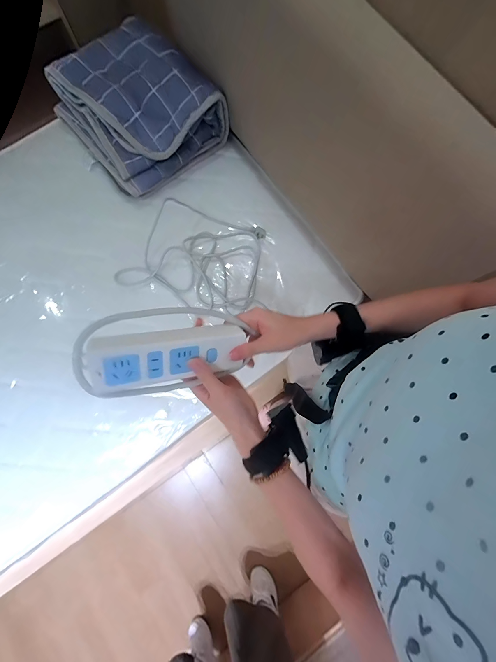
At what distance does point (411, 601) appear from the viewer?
6.03 inches

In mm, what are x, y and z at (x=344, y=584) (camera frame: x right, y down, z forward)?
(97, 254, 276)

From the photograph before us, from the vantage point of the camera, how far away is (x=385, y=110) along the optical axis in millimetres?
477

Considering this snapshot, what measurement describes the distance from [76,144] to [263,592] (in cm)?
170.7

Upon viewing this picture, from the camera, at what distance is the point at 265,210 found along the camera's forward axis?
34.21 inches

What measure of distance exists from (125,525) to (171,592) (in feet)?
1.051

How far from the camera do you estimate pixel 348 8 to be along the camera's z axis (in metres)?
0.434

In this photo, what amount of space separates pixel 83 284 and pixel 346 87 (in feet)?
2.690

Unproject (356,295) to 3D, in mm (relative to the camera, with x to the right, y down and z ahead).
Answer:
(335, -110, 847)

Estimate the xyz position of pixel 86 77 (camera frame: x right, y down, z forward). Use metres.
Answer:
(-0.487, -0.763, 0.827)

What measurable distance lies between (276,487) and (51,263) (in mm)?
944

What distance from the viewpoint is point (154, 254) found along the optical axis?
2.859ft

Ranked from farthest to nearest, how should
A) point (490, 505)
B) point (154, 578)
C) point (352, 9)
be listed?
point (154, 578) > point (352, 9) > point (490, 505)

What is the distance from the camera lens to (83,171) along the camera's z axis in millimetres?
906

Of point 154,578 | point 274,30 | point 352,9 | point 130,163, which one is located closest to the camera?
point 352,9

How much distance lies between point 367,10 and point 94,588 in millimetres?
2009

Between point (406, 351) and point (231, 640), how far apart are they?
1037 millimetres

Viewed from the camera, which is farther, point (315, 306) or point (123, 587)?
point (123, 587)

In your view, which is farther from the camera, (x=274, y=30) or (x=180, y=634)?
(x=180, y=634)

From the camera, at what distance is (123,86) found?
2.695ft

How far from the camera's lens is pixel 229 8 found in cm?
59.9

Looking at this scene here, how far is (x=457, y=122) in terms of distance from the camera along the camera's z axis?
0.414m

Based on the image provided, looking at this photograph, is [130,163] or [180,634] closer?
[130,163]
